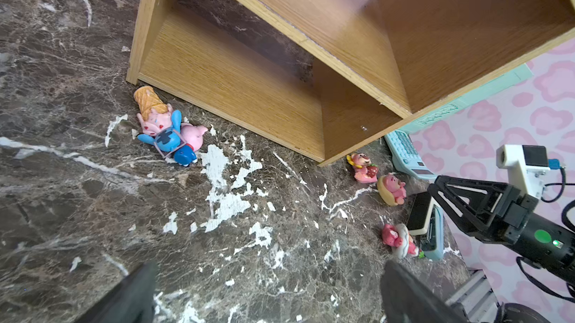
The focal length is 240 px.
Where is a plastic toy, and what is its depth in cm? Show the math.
Location: (391, 188)
Edges: (388, 174), (395, 205)
Apparent size = √((395 - 388)² + (205 - 174)²) = 32 px
Real size ≈ 6.2 cm
Distance from the camera = focal length · real size / apparent size = 240 · 6.2 / 32 = 46.5 cm
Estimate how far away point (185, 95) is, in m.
0.306
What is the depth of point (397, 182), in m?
0.482
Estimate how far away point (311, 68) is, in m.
0.543
